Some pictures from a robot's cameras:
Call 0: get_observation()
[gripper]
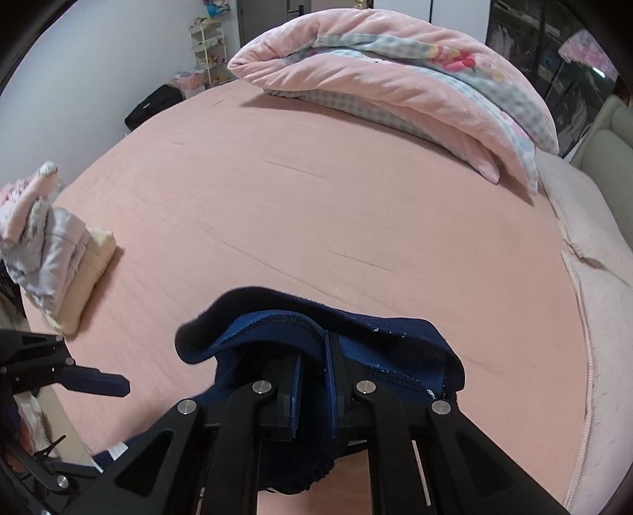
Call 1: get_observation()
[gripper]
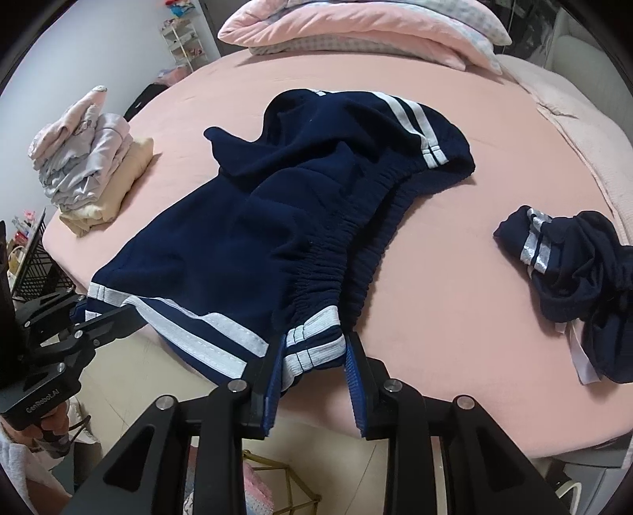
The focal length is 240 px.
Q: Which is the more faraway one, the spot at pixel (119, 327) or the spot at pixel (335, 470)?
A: spot at pixel (335, 470)
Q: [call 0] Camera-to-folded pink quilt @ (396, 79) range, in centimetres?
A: 39.7
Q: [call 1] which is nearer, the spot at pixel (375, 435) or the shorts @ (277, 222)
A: spot at pixel (375, 435)
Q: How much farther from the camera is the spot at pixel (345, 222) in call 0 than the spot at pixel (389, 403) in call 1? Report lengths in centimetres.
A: 28.0
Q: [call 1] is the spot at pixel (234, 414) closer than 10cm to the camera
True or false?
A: true
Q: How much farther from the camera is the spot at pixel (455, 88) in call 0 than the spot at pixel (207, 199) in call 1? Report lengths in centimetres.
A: 15.0
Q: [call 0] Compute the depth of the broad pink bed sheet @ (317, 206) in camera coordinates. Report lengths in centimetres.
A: 36.9
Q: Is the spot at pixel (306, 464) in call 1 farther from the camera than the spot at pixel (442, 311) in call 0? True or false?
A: true
